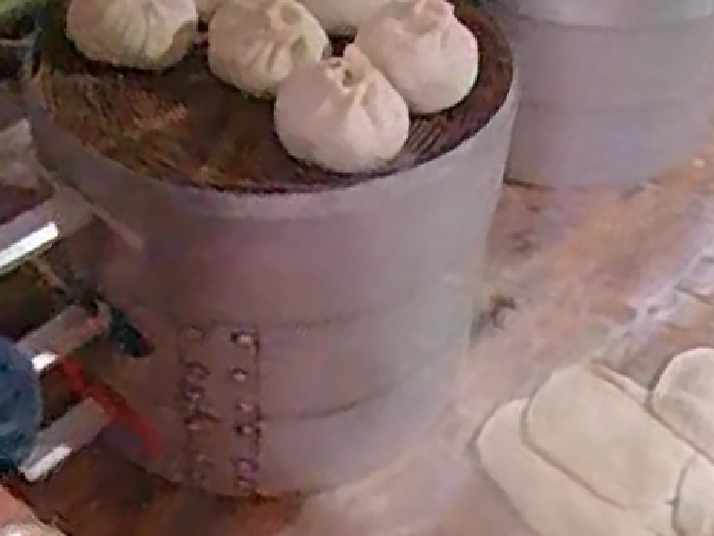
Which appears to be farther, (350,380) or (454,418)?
(454,418)

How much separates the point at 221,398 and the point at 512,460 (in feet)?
0.692

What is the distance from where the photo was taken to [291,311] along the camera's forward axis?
0.592m

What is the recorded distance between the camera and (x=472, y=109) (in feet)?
2.109

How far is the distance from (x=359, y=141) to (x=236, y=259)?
88 millimetres

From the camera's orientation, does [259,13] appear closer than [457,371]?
Yes

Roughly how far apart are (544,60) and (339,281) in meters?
0.410

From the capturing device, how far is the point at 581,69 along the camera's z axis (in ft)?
3.010

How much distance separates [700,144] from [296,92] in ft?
1.596

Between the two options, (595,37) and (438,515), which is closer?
(438,515)

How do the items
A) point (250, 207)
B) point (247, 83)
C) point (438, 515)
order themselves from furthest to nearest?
point (438, 515) > point (247, 83) > point (250, 207)

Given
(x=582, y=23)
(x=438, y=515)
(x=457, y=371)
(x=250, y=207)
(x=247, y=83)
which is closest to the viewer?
(x=250, y=207)

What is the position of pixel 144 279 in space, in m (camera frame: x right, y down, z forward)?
(-0.114, 0.006, 0.606)

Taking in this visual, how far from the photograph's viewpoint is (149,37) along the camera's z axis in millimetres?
654

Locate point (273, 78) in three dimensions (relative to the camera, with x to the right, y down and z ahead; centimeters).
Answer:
(-4.6, -10.4, 61.9)

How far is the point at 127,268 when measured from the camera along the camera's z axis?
60.6 centimetres

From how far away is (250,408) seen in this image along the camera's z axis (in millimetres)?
644

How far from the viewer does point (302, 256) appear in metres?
0.574

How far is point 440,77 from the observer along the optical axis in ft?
2.047

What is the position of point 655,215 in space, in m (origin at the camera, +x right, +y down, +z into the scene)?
(0.243, -0.043, 0.931)

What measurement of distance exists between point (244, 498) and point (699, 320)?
1.218 ft

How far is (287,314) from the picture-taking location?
593 millimetres

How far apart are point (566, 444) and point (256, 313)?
26.4cm
